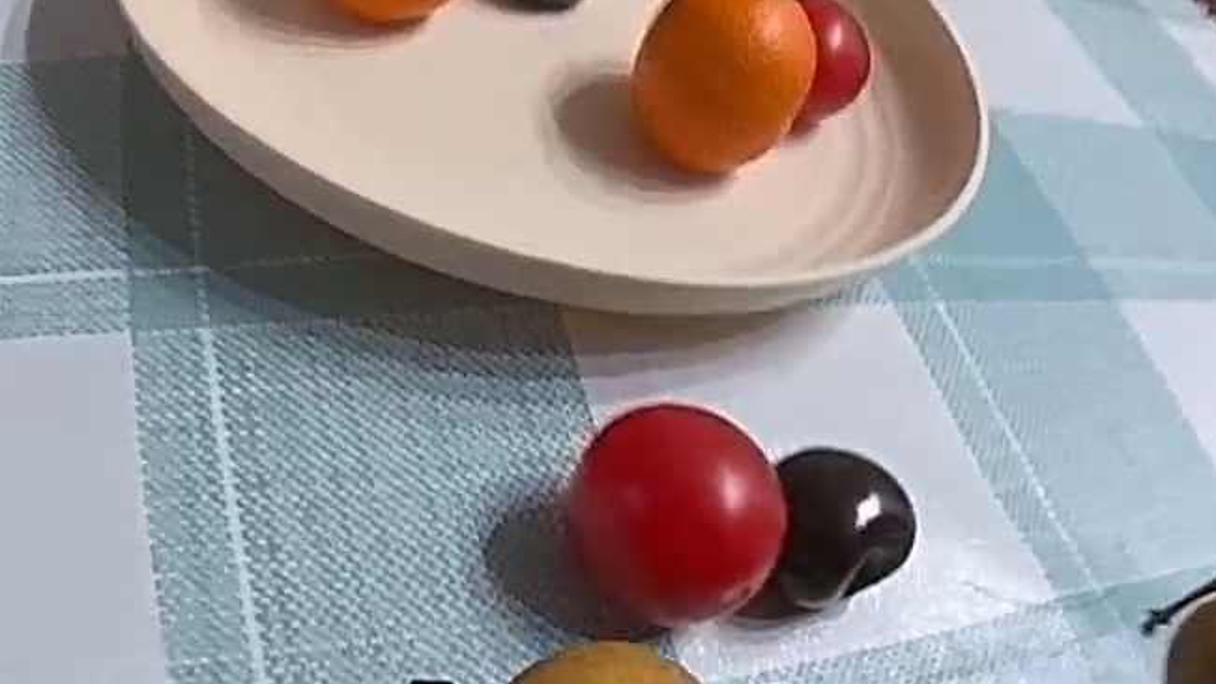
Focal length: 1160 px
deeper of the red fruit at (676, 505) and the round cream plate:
round cream plate
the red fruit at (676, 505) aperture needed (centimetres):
2.8
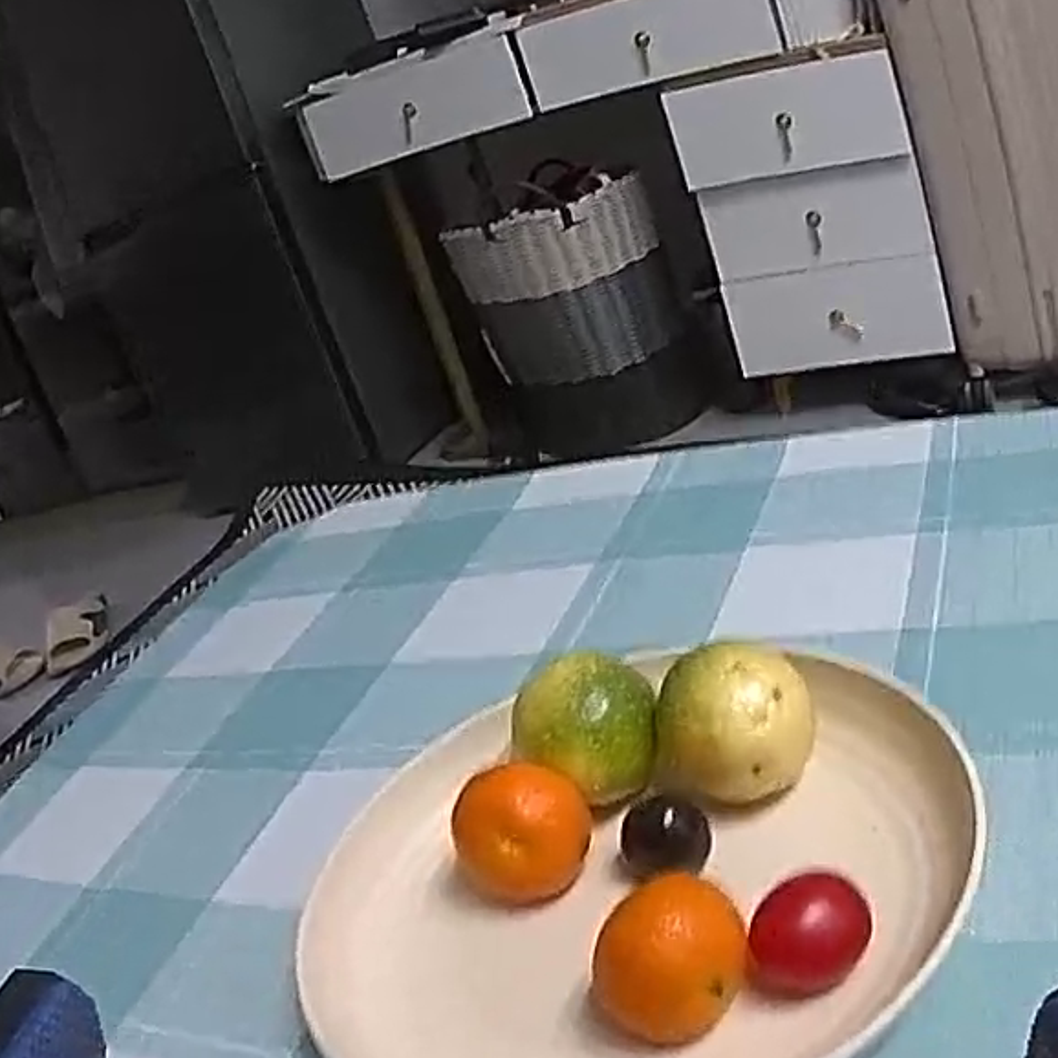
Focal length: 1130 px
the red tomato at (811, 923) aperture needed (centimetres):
2.8
